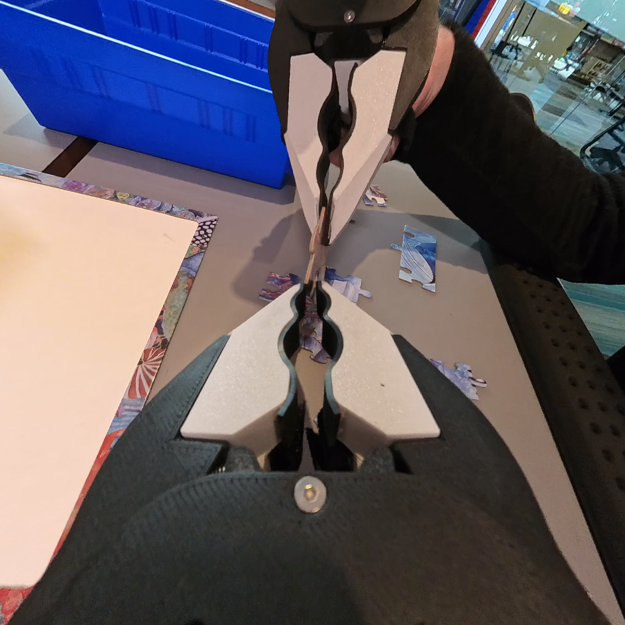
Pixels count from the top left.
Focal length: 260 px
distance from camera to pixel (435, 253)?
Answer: Roughly 13.7 inches.
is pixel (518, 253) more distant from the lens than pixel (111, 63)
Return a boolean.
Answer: true
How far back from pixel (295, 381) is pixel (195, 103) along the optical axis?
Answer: Around 6.8 inches, I think.
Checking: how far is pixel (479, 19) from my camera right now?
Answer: Pixel (479, 19) sits about 125.6 inches away.
